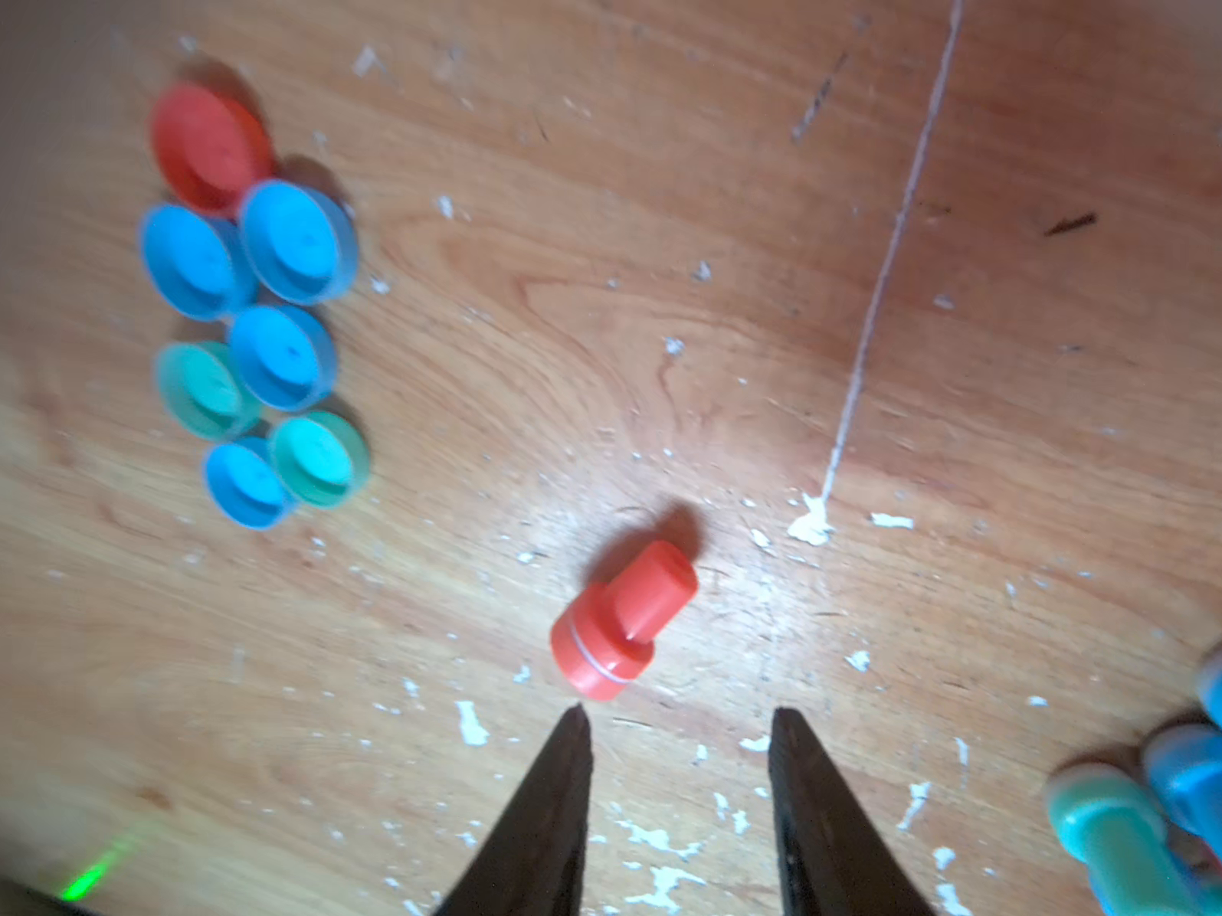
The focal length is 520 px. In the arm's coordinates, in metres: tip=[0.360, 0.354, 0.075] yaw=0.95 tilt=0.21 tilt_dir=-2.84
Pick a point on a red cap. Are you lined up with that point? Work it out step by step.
Red cap: at (211, 142)
Where the gripper would land: (721, 570)
Error right in the picture ≈ -0.126 m
Error up in the picture ≈ 0.103 m
Picture right, in the arm's axes = (cos(yaw), sin(yaw)) = (cos(0.95), sin(0.95)) = (0.582, 0.813)
Picture up, in the arm's axes = (-sin(yaw), cos(yaw)) = (-0.813, 0.582)
Move = error right × picture right + error up × picture up = -0.126 × (0.582, 0.813) + 0.103 × (-0.813, 0.582) = (-0.157, -0.042) m
New position = tip + move = (0.360, 0.354) + (-0.157, -0.042) = (0.203, 0.312) m
Length of the move = √((-0.157)² + (-0.042)²) = 0.163 m
Lined up (within 0.02 m)? 0.163 ≥ 0.02, so no
